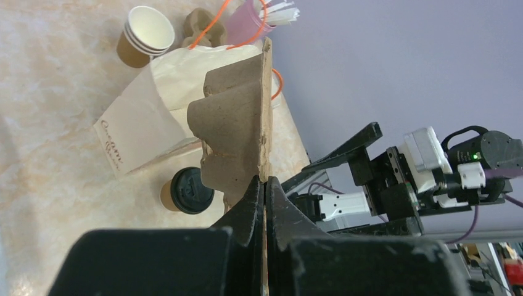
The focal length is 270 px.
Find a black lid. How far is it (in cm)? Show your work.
Pixel: (191, 195)
Edge pixels: (177, 172), (202, 210)
Size in pixels = sqrt((202 - 177)^2 + (210 - 172)^2) = 45 px
Physical size ≈ 8.5 cm
Distance from the camera = focal length * physical size / size in pixels = 270 * 8.5 / 45 = 51.0 cm
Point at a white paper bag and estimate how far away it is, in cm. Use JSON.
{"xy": [140, 126], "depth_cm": 38.0}
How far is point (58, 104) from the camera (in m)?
0.466
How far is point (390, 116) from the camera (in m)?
0.833
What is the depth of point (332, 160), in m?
0.377
